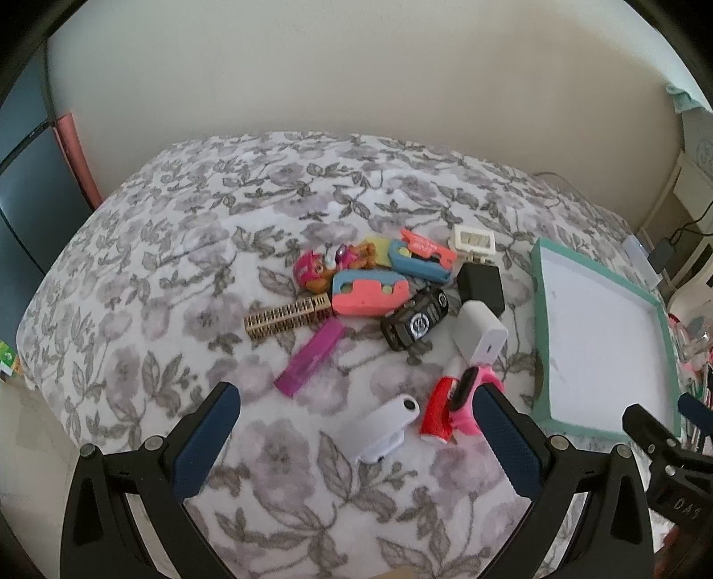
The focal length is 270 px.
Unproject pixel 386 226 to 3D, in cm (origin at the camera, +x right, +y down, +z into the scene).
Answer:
(3.8, -9.9, 32.9)

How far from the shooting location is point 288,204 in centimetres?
33.2

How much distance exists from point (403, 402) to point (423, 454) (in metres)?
0.056

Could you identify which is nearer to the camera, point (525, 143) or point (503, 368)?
point (503, 368)

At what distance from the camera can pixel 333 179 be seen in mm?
391

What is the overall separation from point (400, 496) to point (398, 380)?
98mm

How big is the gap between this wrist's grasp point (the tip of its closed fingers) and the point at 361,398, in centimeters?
9.3

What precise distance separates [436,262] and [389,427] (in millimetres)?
179

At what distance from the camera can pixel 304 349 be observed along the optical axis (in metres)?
0.228

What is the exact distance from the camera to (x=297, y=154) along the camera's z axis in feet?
1.474

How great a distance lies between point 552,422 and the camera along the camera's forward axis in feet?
0.558

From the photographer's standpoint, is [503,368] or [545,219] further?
[545,219]

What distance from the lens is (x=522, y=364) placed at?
0.228 m

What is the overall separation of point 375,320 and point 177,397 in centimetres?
20.5

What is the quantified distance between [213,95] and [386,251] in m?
0.664

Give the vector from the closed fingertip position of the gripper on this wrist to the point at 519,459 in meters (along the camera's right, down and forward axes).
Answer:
(0.053, 0.014, -0.065)

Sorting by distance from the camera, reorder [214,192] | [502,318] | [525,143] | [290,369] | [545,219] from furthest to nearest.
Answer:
[525,143], [214,192], [545,219], [502,318], [290,369]

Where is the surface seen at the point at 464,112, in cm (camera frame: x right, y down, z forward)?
(22.0, -39.1, 42.0)

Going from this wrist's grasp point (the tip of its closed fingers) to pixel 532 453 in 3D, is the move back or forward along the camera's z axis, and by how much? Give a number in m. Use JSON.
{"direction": "back", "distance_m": 0.070}

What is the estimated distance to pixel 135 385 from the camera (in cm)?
20.7

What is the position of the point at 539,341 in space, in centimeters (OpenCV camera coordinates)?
(18.4, 3.6, 22.8)

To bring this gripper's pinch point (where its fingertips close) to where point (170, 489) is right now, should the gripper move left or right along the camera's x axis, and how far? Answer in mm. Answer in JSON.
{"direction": "left", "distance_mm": 46}

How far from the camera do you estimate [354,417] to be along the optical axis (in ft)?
0.674

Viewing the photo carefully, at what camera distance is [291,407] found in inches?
8.23

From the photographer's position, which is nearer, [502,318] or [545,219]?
[502,318]

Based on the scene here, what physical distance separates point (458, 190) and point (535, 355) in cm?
27.2

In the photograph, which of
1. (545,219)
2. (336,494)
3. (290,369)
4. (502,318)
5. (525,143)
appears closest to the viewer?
(336,494)
